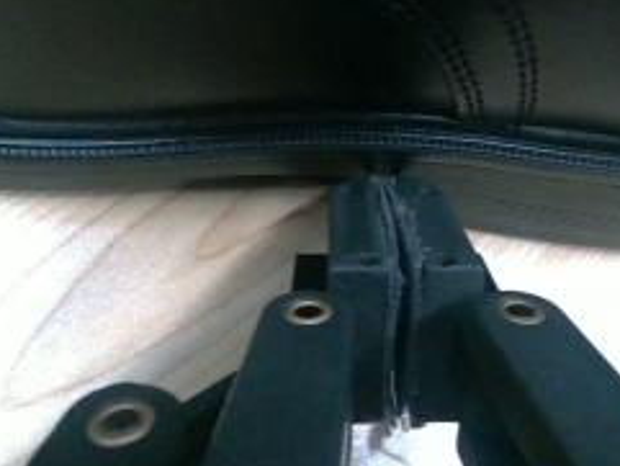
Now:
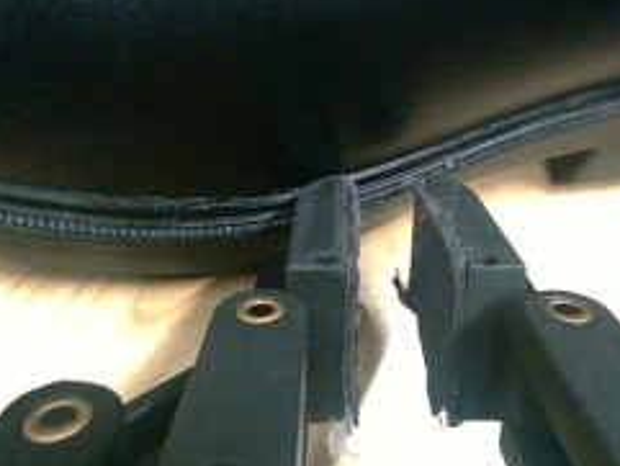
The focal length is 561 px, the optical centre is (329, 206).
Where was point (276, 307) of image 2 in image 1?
on the gripper
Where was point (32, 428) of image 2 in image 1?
on the gripper
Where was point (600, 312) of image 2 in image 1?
on the gripper
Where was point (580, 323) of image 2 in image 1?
on the gripper
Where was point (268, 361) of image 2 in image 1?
on the gripper
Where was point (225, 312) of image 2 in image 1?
on the gripper
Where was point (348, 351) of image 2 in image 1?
on the gripper
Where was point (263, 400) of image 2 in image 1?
on the gripper
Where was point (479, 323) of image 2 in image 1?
on the gripper
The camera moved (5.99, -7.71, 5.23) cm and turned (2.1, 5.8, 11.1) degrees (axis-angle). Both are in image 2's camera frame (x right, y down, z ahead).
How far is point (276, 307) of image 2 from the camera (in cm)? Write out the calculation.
In image 1: it moves with the camera, so can't triangulate
Depth by eye ≈ 7.3 cm
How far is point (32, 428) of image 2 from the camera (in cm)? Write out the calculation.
In image 1: it moves with the camera, so can't triangulate
Depth by eye ≈ 5.5 cm
